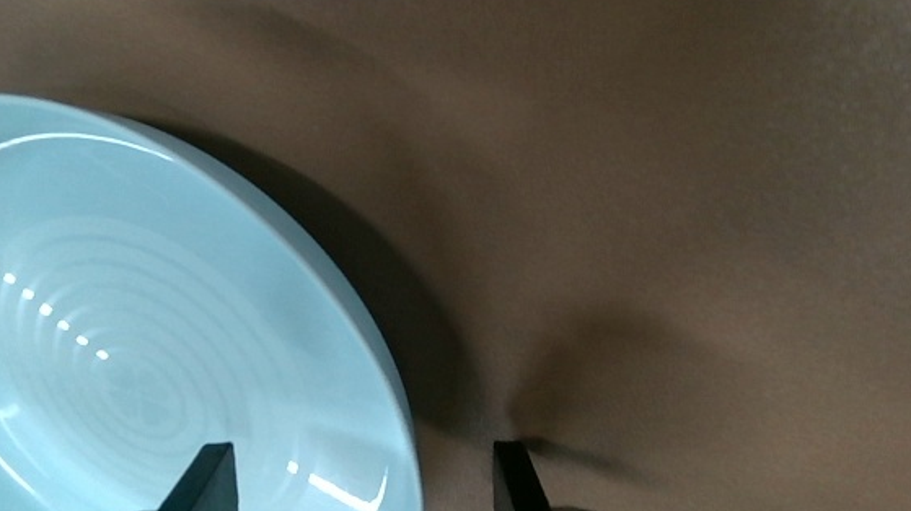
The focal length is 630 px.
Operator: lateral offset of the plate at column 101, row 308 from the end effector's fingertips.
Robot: Left 7.4cm.
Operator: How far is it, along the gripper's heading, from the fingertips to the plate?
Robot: 1.8cm.
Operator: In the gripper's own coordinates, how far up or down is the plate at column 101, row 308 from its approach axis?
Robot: Up 3.8cm.
